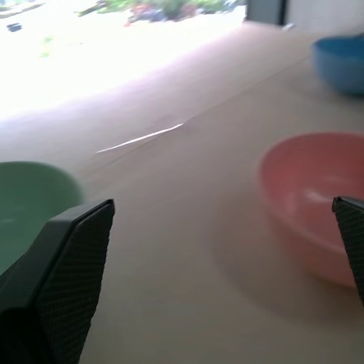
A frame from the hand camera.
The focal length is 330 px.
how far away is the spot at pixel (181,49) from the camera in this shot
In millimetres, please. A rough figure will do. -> 619 mm
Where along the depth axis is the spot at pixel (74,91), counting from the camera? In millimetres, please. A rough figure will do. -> 499 mm
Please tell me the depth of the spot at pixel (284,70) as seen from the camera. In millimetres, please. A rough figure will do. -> 506 mm
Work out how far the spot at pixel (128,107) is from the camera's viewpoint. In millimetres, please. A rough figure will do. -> 437 mm
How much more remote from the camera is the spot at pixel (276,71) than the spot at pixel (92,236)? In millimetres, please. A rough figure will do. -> 421 mm
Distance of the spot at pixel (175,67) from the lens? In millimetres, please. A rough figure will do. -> 548 mm
